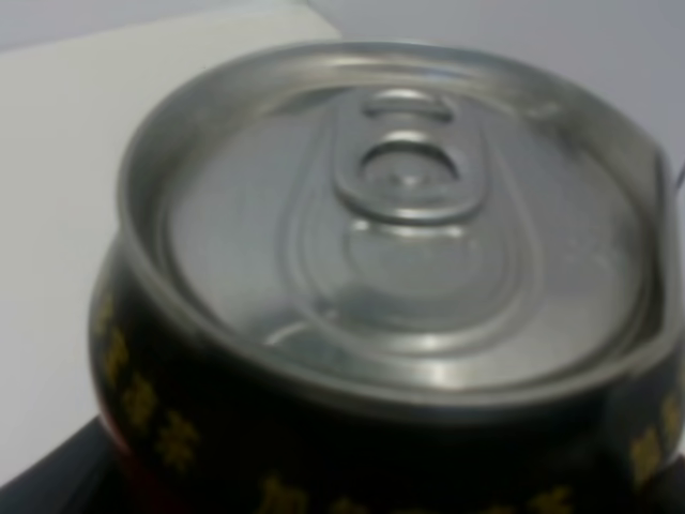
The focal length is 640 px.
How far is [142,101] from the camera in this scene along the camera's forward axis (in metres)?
0.467

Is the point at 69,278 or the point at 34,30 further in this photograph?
the point at 34,30

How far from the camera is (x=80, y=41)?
52.2 cm

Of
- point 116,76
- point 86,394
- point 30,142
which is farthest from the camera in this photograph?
point 116,76

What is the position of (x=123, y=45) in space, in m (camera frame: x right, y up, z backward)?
(-0.174, 0.173, -0.523)

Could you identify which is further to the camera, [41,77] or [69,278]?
[41,77]

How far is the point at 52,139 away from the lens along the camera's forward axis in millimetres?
423

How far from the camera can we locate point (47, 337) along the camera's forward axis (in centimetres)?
30.9

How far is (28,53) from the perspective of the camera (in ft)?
1.641

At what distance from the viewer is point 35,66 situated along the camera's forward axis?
0.485 meters

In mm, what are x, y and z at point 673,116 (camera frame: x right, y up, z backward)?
(219, 95, -428)

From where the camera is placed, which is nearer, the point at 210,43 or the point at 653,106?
the point at 653,106

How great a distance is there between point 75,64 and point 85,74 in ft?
0.056

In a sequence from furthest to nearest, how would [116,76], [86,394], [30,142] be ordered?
[116,76]
[30,142]
[86,394]

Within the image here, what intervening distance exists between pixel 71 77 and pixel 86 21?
0.289ft

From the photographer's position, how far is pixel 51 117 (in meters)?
0.441

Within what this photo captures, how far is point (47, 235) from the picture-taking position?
0.359 metres

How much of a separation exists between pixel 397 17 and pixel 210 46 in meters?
0.161

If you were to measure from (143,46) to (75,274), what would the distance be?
0.847 feet

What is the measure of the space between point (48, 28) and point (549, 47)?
1.279 ft

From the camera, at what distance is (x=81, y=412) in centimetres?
28.3

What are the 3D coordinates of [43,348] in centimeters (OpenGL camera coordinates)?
(-13.9, -4.1, -30.5)

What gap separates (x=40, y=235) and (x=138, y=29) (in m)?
0.259
